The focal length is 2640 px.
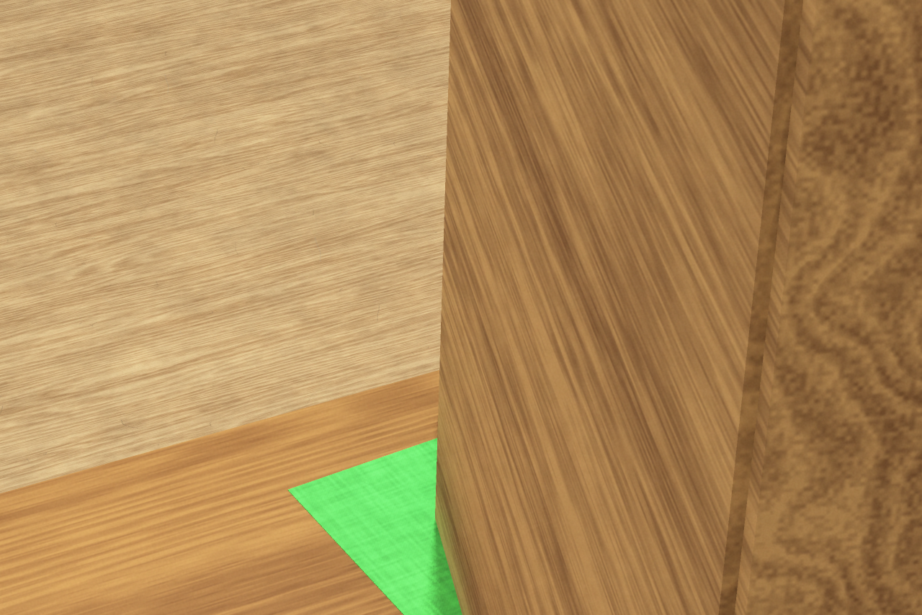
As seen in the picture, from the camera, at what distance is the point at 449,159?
0.851 m

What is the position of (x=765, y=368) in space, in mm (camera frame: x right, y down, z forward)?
(60, 12, 522)

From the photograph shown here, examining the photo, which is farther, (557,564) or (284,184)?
(284,184)

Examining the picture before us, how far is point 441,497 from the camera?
919mm

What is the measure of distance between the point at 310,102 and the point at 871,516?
233.4 cm

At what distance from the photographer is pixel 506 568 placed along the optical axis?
804 millimetres

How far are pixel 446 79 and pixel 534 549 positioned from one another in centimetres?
216.8

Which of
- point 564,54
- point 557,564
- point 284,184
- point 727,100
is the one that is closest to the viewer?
point 727,100

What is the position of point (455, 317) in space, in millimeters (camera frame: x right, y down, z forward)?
(-2, 3, 863)

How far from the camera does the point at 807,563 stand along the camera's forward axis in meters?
0.545

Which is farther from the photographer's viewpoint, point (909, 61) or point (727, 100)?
point (727, 100)

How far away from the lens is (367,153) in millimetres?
2758

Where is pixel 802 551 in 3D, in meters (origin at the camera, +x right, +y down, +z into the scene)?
(0.070, 0.050, 0.543)

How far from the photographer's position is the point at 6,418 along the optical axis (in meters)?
2.345

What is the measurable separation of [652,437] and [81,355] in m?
1.868

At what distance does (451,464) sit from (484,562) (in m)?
0.059

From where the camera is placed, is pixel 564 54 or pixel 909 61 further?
pixel 564 54

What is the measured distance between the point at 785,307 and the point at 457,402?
0.371m

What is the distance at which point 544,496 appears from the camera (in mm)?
737

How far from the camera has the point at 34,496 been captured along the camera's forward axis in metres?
0.942

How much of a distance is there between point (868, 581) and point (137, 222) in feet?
6.967

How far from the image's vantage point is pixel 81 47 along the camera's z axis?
293.9 centimetres

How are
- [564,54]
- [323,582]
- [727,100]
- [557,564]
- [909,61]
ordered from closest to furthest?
[909,61] → [727,100] → [564,54] → [557,564] → [323,582]
